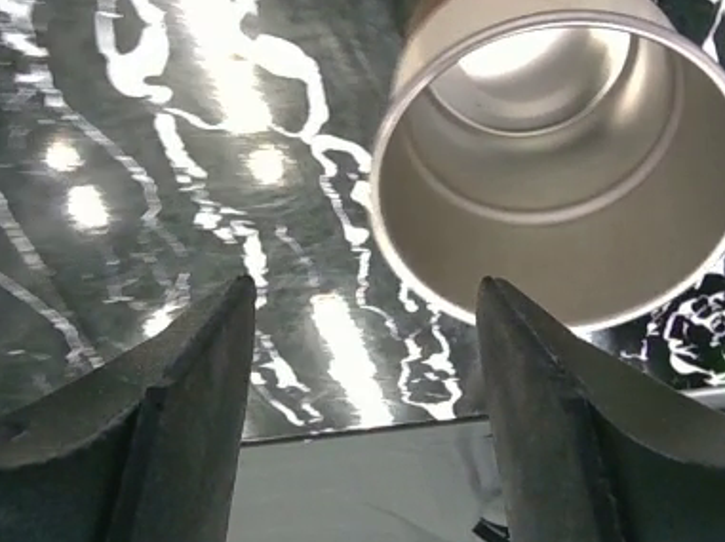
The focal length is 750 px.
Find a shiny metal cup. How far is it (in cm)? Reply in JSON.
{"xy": [566, 147], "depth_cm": 22.4}
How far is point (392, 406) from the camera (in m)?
0.315
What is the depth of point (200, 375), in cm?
10.3
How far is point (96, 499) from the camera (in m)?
0.066
